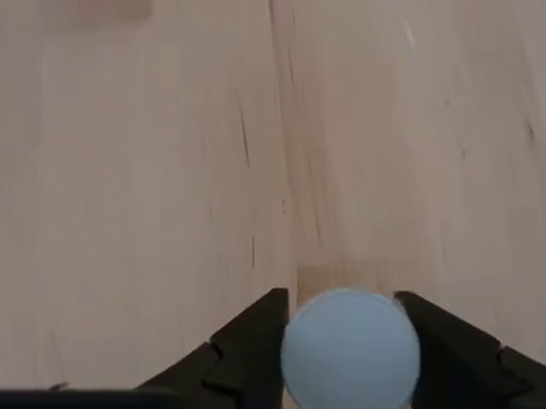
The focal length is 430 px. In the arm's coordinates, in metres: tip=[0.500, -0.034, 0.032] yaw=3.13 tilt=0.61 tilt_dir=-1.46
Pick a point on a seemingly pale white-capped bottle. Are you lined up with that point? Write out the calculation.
Seemingly pale white-capped bottle: at (349, 363)
Where the gripper would land, going straight down: (349, 314)
Error right in the picture ≈ 0.000 m
Error up in the picture ≈ -0.011 m
Picture right, in the arm's axes = (cos(yaw), sin(yaw)) = (cos(3.13), sin(3.13)) = (-1.000, 0.012)
Picture up, in the arm's axes = (-sin(yaw), cos(yaw)) = (-0.012, -1.000)
Move = error right * picture right + error up * picture up = 0.000 * (-1.000, 0.012) + (-0.011) * (-0.012, -1.000) = (0.000, 0.011) m
Goal = tip + move = (0.500, -0.034) + (0.000, 0.011) = (0.500, -0.023) m
Distance to move = sqrt(0.000^2 + 0.011^2) = 0.011 m
Lined up (within 0.02 m)? 0.011 < 0.02, so yes
